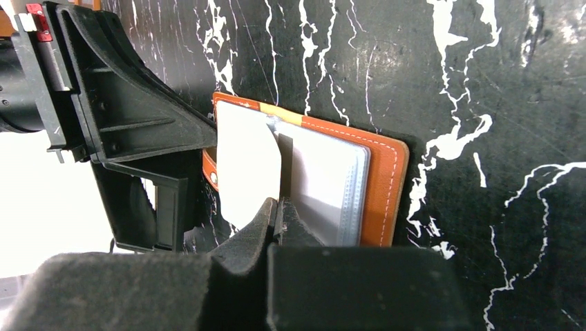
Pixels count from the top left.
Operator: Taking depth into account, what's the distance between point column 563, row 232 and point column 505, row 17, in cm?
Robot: 6.2 cm
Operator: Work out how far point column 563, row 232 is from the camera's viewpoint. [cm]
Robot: 8.1 cm
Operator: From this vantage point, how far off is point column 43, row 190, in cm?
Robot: 67.5 cm
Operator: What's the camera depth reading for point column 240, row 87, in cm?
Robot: 20.1 cm
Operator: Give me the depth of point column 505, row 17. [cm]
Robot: 8.2 cm
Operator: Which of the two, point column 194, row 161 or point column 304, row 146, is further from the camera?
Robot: Point column 194, row 161
